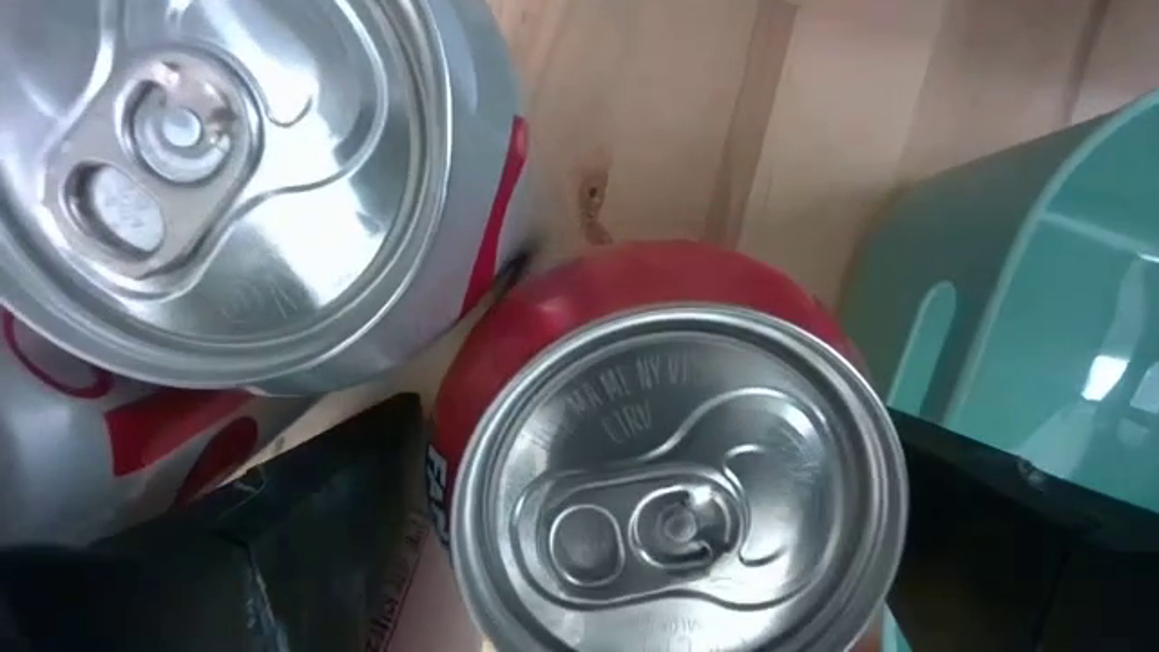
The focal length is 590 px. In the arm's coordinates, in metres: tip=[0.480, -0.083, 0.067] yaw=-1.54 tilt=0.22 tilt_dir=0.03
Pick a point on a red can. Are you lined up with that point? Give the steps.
Red can: at (674, 475)
Spot straight below the gripper: (632, 423)
Error right in the picture: about 0.001 m
Error up in the picture: about 0.006 m, ignoring height (the point only appears below the landing spot because of the viewpoint)
Picture right, in the arm's axes = (cos(yaw), sin(yaw)) = (cos(-1.54), sin(-1.54)) = (0.031, -1.000)
Picture up, in the arm's axes = (-sin(yaw), cos(yaw)) = (1.000, 0.031)
Move = error right * picture right + error up * picture up = 0.001 * (0.031, -1.000) + 0.006 * (1.000, 0.031) = (0.006, -0.001) m
New position = tip + move = (0.480, -0.083) + (0.006, -0.001) = (0.486, -0.084) m
Length of the move = sqrt(0.006^2 + (-0.001)^2) = 0.006 m
Lined up (within 0.02 m)? 0.006 < 0.02, so yes
